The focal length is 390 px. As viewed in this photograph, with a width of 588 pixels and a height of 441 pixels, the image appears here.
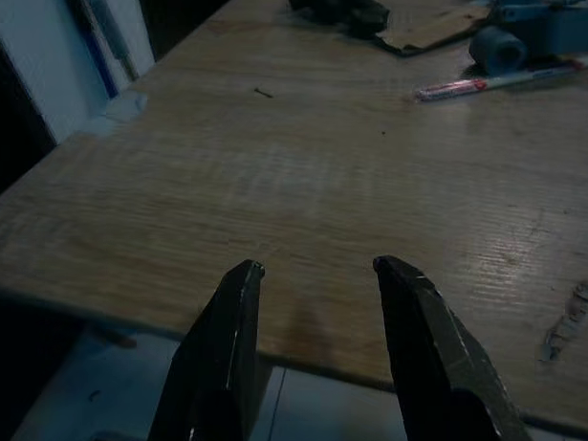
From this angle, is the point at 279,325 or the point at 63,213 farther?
the point at 63,213

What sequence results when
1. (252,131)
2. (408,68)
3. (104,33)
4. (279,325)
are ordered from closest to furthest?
(279,325)
(252,131)
(408,68)
(104,33)

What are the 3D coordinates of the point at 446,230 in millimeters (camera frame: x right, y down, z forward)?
(67, 4, 175)

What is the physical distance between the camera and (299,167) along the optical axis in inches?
8.72

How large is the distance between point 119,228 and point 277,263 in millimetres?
75

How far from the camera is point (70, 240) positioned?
176 millimetres

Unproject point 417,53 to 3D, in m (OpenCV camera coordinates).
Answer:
(0.104, -0.141, 0.334)

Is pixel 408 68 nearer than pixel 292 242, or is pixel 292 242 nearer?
pixel 292 242

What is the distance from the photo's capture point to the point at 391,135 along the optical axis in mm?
240

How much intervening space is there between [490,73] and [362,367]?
0.26m

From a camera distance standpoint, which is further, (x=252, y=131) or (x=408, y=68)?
(x=408, y=68)

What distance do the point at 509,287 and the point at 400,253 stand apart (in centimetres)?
4.1

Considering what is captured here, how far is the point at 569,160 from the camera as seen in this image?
213 millimetres

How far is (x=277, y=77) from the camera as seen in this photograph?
1.005 feet

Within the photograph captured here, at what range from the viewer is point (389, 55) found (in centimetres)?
33.4

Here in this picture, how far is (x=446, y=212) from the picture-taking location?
0.616 ft

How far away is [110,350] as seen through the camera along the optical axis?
3.015 ft

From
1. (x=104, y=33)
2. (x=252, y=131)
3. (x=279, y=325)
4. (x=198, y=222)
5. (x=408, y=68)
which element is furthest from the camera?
(x=104, y=33)

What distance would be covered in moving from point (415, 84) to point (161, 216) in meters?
0.21

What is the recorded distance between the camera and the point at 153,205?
0.19 metres

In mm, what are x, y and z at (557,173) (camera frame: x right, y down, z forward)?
(137, -24, 205)

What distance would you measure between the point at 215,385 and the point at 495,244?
14.6cm

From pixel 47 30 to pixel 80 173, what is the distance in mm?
563
